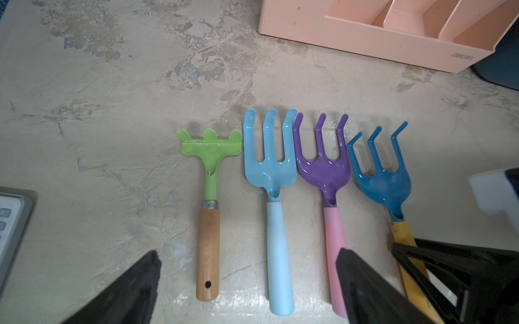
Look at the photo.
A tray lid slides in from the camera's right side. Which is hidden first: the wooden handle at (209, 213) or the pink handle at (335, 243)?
the pink handle
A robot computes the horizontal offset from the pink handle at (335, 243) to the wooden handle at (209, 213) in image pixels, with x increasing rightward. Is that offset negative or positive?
negative
